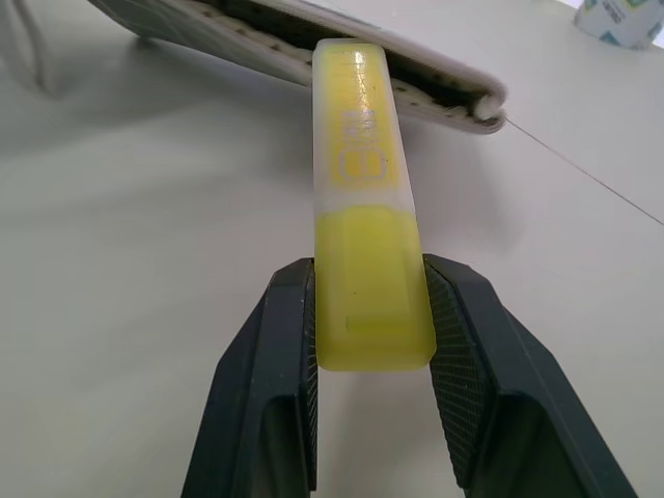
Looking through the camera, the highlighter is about 9 centimeters away.
